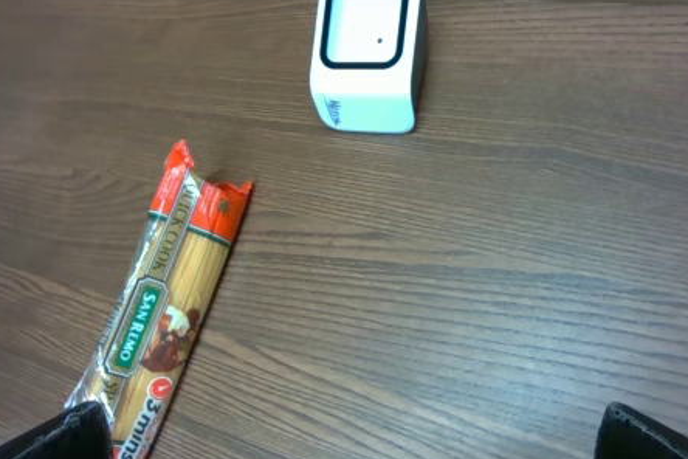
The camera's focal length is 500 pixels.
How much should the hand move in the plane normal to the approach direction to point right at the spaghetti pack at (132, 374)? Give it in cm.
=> Left: 17.6 cm / down: 18.8 cm.
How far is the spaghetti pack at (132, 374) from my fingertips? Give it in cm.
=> 35.8 cm.
